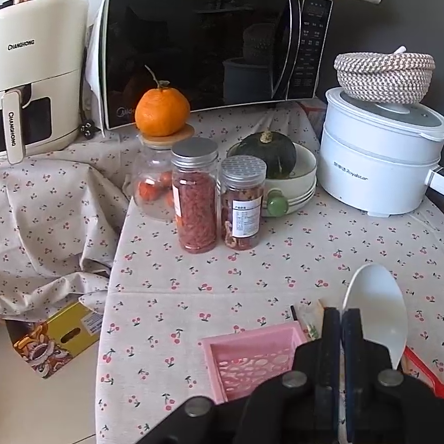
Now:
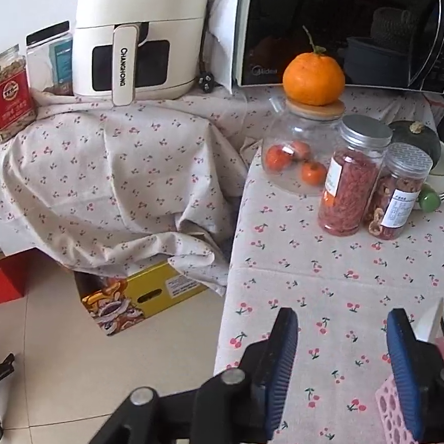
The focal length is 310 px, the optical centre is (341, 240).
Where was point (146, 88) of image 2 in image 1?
[35, 144]
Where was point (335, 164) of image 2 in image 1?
[174, 188]
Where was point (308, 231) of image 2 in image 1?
[170, 253]
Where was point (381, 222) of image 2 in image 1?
[232, 233]
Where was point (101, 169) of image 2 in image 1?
[8, 222]
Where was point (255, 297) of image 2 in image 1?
[121, 317]
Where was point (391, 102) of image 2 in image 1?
[262, 116]
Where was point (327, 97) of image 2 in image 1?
[171, 126]
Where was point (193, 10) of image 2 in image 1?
[68, 64]
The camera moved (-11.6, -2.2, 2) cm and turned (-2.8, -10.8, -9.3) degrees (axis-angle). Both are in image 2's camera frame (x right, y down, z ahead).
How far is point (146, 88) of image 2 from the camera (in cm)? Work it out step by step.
Match in image 1: (35, 144)
Lens distortion: too large to triangulate
Estimated depth: about 36.4 cm
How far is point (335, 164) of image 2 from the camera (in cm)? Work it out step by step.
Match in image 1: (174, 188)
Lens distortion: too large to triangulate
Estimated depth: about 33.8 cm
